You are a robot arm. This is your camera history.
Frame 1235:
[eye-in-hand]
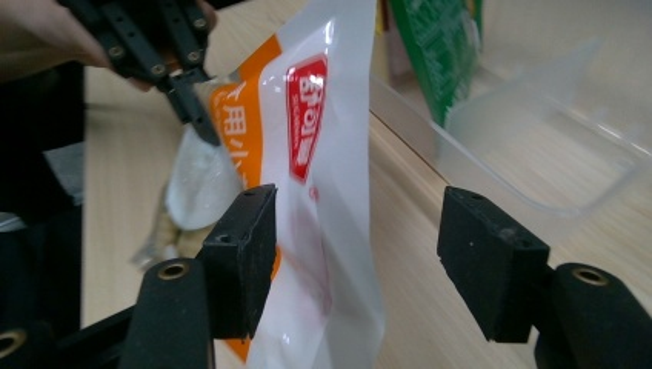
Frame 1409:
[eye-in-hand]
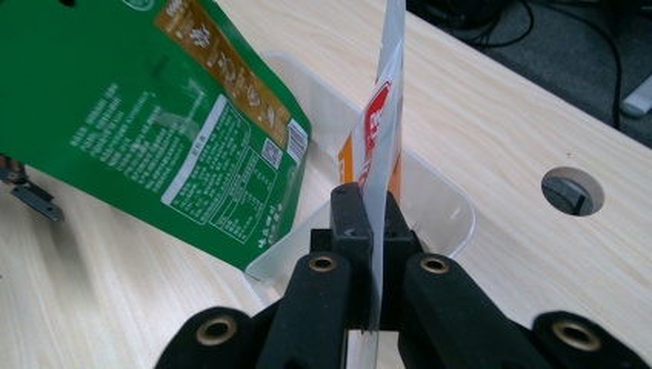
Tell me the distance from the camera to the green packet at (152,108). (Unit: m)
0.192
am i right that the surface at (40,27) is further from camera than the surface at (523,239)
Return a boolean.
false
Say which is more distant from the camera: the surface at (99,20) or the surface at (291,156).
surface at (291,156)
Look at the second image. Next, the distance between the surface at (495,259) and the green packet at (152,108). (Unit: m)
0.276
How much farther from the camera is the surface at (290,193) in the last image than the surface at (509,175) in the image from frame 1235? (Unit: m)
0.062
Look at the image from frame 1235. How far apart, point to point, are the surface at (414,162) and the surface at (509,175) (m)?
0.068
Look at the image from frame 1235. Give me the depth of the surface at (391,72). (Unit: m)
0.299
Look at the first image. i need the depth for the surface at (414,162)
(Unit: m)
0.260
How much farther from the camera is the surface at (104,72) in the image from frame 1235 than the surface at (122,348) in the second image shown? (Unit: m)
0.145
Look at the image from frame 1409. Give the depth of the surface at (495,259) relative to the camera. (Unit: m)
0.276
